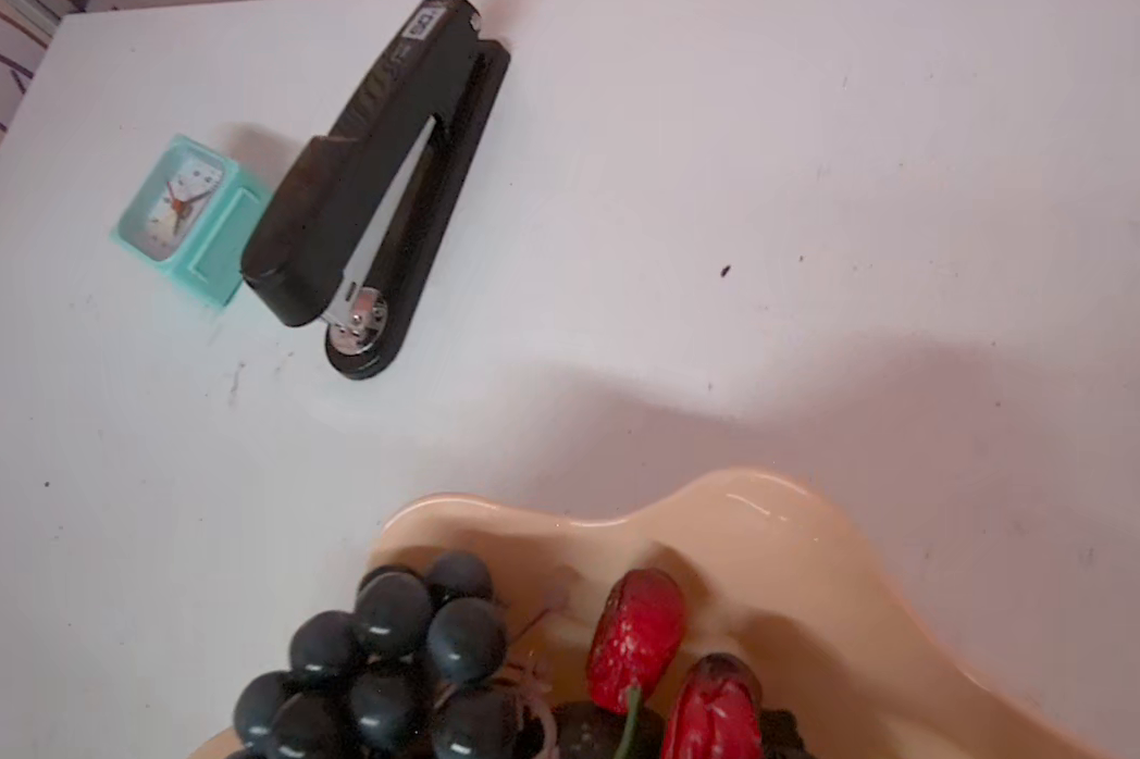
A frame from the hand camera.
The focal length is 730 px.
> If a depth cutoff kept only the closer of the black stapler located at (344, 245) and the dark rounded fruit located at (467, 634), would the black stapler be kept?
No.
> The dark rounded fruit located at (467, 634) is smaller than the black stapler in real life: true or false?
True.
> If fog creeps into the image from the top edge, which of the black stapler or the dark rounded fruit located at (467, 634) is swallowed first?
The black stapler.
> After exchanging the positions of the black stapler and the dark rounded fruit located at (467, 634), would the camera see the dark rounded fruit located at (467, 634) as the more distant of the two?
Yes.
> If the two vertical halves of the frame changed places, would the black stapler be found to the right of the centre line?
Yes.
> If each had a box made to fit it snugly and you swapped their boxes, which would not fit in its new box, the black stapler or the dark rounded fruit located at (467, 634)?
The black stapler.
